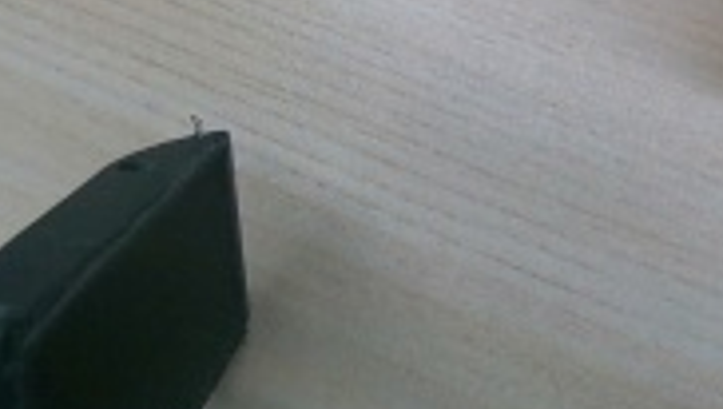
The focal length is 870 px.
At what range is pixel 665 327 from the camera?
98 mm

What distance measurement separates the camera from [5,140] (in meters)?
0.124

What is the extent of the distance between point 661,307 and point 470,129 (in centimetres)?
3.3

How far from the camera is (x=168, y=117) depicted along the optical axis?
0.397 feet

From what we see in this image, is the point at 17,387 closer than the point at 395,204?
Yes

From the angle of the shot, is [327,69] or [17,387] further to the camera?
[327,69]

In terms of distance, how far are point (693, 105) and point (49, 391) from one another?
0.080 metres

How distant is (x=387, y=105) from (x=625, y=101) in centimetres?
3.1

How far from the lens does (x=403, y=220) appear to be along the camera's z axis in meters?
0.109

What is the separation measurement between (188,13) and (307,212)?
0.036 meters

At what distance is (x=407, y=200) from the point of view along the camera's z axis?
0.361 feet

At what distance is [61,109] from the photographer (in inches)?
4.90

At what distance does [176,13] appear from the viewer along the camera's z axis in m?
0.127

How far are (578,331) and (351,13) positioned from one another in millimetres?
54

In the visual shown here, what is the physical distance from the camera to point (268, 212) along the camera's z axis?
11.3cm

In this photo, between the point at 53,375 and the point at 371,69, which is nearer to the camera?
the point at 53,375

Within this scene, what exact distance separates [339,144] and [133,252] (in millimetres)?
47

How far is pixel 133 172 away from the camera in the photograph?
81mm

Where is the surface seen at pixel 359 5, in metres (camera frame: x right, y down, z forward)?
(0.000, -0.028, 0.122)

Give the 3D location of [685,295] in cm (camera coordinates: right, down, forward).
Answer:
(3.8, 1.1, 9.8)

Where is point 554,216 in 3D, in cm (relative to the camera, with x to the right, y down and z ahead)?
(2.4, 0.2, 10.5)
